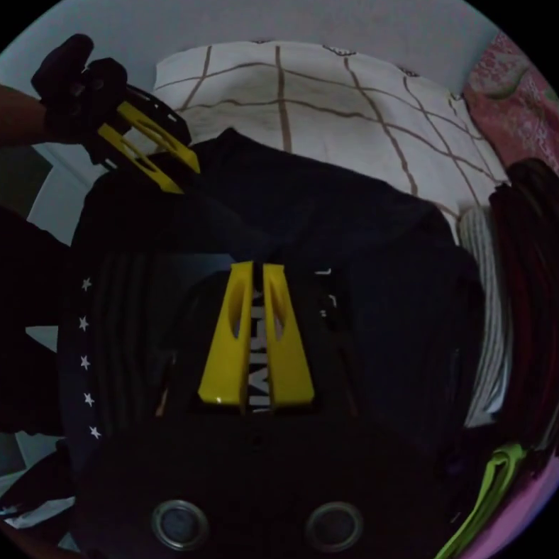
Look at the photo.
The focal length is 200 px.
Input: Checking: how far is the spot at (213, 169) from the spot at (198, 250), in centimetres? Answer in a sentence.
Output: As the crow flies, the spot at (213, 169) to the spot at (198, 250) is 14 cm.
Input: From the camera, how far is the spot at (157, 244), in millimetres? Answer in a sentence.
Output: Relative to the camera, the spot at (157, 244) sits at a depth of 248 mm.
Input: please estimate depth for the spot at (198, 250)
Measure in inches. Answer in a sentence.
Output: The camera is separated from the spot at (198, 250) by 10 in.
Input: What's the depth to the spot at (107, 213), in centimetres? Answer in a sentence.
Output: The spot at (107, 213) has a depth from the camera of 25 cm.
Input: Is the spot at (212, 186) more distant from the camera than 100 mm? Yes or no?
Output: Yes.
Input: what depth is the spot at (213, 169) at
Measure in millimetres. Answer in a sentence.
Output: The camera is separated from the spot at (213, 169) by 281 mm.
